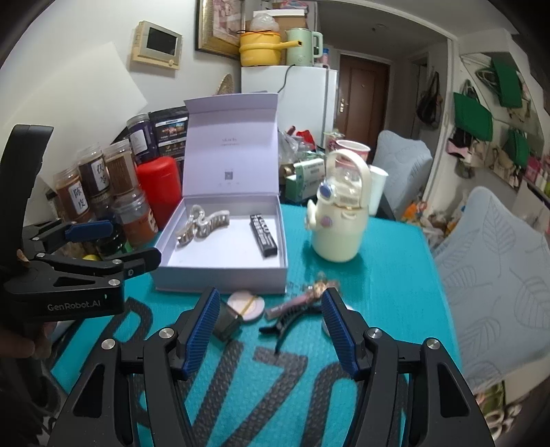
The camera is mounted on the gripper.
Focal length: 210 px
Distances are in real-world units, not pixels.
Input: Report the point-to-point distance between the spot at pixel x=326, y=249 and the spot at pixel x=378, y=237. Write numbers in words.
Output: Sixteen centimetres
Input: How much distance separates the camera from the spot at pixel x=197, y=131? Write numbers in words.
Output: Forty-five centimetres
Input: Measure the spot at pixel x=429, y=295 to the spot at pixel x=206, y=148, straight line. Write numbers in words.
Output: Fifty-six centimetres
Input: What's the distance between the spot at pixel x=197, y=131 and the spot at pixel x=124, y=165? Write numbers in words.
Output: Twenty centimetres
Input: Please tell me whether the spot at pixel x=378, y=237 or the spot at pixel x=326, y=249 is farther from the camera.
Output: The spot at pixel x=378, y=237
